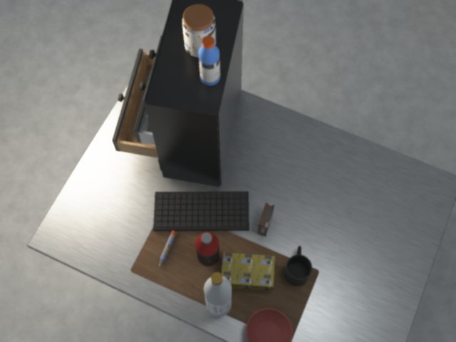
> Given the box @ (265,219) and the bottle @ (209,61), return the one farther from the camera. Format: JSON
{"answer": "box"}
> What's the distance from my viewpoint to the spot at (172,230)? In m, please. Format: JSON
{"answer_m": 1.97}
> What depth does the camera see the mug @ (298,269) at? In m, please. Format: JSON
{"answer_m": 1.92}
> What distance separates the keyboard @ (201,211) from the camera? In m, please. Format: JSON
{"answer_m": 1.98}
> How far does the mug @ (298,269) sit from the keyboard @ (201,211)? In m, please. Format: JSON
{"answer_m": 0.35}
